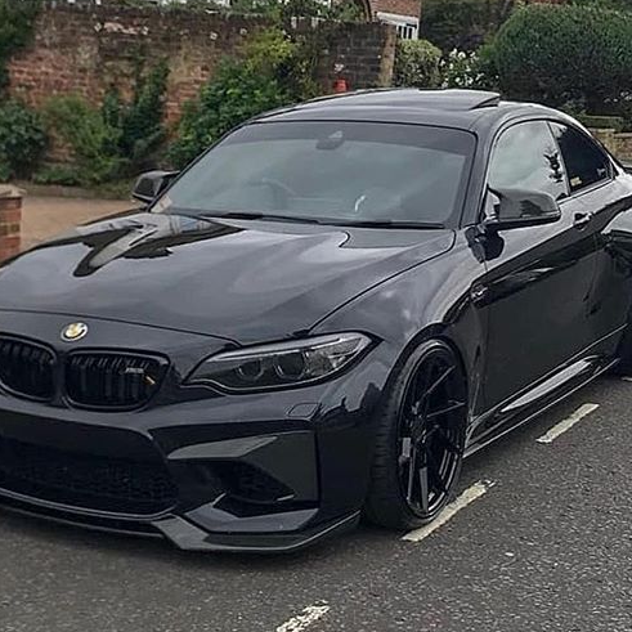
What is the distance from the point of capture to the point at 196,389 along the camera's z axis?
4.14 meters

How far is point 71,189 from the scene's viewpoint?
1430cm

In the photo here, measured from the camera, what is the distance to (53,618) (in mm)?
3864

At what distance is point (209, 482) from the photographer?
4165 millimetres

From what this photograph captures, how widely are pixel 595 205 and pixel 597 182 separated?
1.13 ft

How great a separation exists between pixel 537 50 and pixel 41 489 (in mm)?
17887

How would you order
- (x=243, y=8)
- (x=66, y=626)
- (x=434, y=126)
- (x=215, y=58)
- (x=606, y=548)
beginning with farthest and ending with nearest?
(x=243, y=8) > (x=215, y=58) > (x=434, y=126) > (x=606, y=548) > (x=66, y=626)

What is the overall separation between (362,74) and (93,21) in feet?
11.1

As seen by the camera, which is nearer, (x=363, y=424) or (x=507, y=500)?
(x=363, y=424)

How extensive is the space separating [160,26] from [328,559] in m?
11.1

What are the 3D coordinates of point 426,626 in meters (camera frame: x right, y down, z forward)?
(0.34, 0.94, 3.92)

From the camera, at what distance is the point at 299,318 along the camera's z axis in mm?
4299

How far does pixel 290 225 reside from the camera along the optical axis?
207 inches

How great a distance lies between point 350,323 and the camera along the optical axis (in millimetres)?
4362

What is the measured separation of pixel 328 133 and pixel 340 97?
707 mm

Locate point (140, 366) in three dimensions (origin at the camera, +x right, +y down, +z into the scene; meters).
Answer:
(-0.57, 0.16, 4.18)

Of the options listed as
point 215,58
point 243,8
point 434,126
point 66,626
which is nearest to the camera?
point 66,626

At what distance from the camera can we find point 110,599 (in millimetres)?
4002

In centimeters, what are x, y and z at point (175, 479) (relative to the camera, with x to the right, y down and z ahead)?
(-45, 53, 415)

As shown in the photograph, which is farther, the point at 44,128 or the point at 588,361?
the point at 44,128

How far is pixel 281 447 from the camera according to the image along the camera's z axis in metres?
4.13

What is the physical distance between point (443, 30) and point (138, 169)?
2602 centimetres

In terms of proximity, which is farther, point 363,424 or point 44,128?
point 44,128
